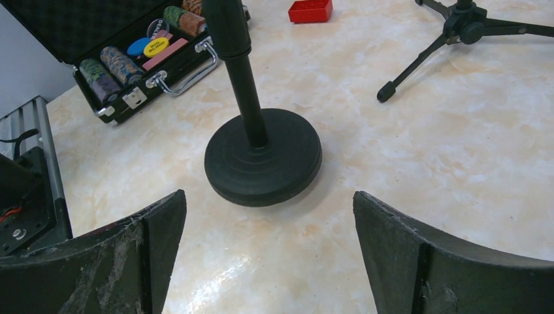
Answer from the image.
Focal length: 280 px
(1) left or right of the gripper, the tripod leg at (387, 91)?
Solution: right
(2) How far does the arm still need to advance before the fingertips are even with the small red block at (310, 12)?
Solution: about 14.8 inches
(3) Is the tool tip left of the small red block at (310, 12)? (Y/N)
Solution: Y
